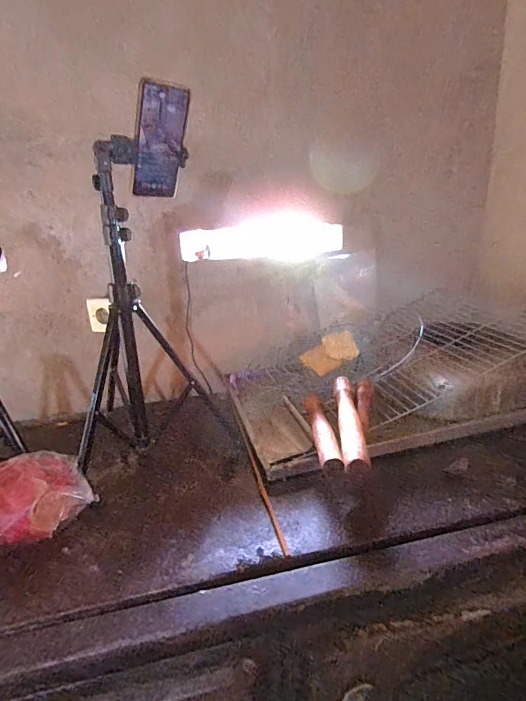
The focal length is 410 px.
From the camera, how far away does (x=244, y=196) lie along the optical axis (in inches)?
38.92

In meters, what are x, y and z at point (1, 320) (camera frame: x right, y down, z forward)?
(-0.588, -0.067, 0.917)

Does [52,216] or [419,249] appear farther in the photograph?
[419,249]

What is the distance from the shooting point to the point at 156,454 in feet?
2.447

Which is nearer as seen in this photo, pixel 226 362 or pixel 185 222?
pixel 185 222

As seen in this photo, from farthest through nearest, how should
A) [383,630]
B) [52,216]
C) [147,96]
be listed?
[52,216] > [147,96] > [383,630]

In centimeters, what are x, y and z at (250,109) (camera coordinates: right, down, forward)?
(-2.7, -53.8, 90.8)

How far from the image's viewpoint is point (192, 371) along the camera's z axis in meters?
1.042

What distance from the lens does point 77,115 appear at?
806mm

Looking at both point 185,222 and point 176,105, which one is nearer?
point 176,105

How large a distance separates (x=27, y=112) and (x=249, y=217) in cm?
49.4

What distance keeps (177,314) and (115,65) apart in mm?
516

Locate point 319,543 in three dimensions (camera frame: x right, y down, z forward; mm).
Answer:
(73, 250, 526)

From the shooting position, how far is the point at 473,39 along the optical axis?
3.193ft

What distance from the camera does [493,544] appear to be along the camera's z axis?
1.688ft

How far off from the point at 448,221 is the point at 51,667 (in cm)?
119.1

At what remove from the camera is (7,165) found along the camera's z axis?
2.641ft

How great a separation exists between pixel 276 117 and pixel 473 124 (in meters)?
0.509

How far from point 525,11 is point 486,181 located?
0.353m

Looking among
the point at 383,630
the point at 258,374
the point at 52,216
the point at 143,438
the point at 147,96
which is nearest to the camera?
the point at 383,630

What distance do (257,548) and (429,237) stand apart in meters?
0.934

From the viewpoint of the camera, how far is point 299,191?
3.402ft

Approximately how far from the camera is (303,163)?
100.9cm
